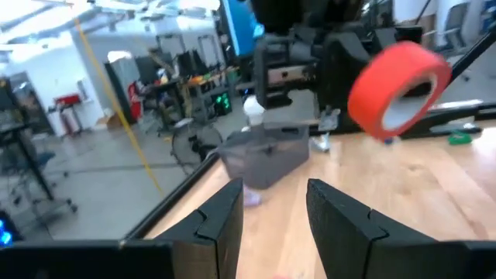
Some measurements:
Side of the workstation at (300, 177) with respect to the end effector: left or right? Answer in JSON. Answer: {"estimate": "right"}
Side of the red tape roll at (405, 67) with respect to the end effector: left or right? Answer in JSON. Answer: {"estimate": "right"}
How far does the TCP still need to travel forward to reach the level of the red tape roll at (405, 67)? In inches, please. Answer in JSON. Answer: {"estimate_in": 1.9}
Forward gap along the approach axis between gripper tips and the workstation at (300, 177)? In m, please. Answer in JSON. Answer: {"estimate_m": 0.371}
